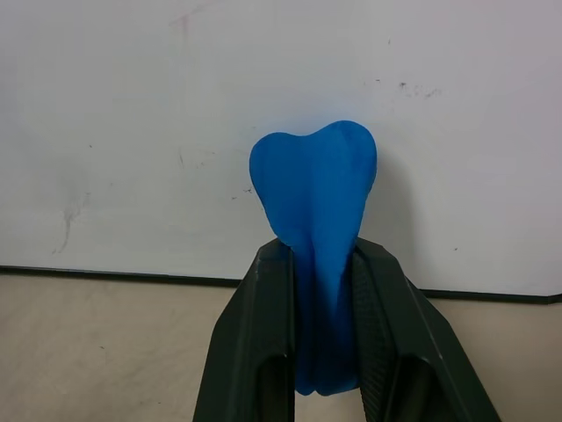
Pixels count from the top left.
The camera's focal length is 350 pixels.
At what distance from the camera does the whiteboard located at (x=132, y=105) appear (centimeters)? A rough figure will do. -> 12
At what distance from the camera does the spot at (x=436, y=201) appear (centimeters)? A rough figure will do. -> 12
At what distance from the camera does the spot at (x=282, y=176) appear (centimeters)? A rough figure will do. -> 9
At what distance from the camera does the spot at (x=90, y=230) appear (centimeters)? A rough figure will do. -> 15
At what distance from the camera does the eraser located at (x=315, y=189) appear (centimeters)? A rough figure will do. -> 9
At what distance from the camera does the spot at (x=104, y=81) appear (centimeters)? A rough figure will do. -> 11
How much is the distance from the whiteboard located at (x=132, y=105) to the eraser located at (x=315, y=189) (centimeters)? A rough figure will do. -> 7
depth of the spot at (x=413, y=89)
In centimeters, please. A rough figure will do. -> 10
